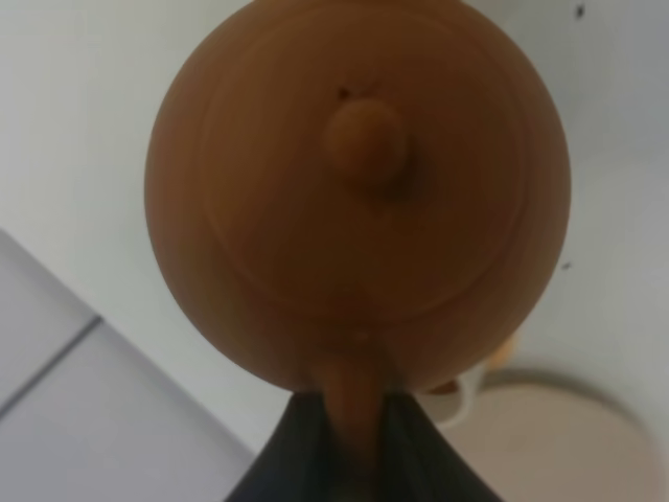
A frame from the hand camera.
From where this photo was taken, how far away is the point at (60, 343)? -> About 0.413 metres.
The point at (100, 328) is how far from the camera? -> About 0.418 metres.
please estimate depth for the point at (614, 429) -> About 0.293 metres.
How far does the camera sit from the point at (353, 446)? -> About 0.097 metres.
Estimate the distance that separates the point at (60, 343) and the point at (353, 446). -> About 0.364 metres.
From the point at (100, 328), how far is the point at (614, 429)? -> About 0.308 metres.
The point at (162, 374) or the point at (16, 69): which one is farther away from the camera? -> The point at (162, 374).
